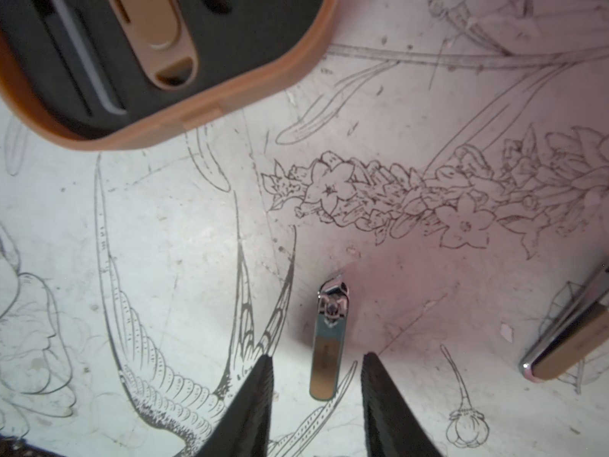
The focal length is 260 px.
How far is the small metal clipper near x=327, y=340 beyond where the jaws currently end, along the gripper axis? A rough figure will do.

1cm.

Estimate how far the larger clipper near x=586, y=324 sits to the left or right of the gripper tips. A rough figure will do.

Right: 10cm.

